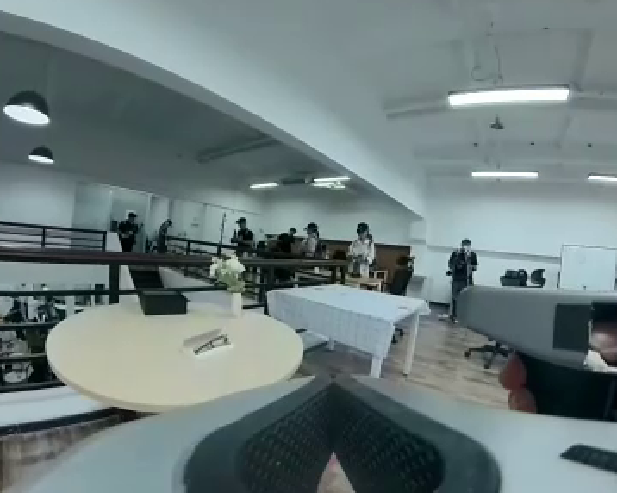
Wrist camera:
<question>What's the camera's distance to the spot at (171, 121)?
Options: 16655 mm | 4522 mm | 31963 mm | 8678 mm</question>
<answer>4522 mm</answer>
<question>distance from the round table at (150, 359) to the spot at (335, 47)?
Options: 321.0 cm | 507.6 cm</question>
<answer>321.0 cm</answer>
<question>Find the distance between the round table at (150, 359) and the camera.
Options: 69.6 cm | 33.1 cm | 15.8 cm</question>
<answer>69.6 cm</answer>
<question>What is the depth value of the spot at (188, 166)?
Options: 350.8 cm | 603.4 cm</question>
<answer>603.4 cm</answer>
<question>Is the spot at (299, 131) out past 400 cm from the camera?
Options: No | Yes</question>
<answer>No</answer>
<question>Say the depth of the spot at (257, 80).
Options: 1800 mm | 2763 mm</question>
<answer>1800 mm</answer>
